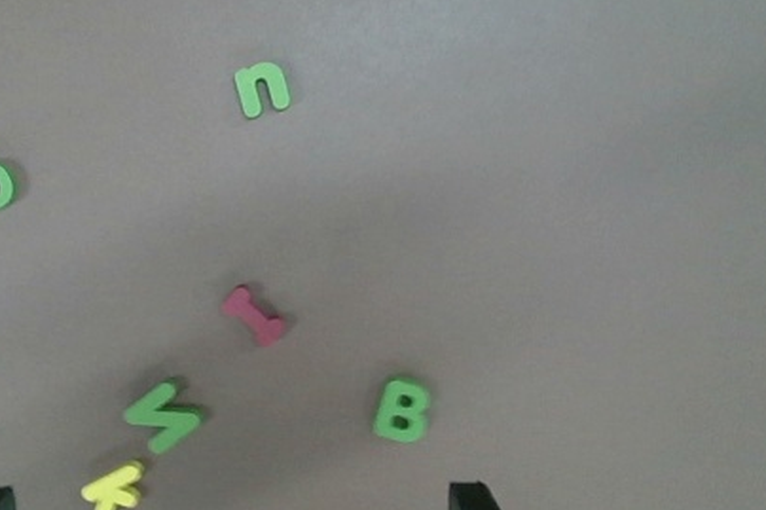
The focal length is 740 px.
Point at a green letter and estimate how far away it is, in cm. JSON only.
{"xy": [402, 400], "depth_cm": 38.1}
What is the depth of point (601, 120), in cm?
35.6
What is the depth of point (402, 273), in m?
0.37
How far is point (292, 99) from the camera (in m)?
0.36
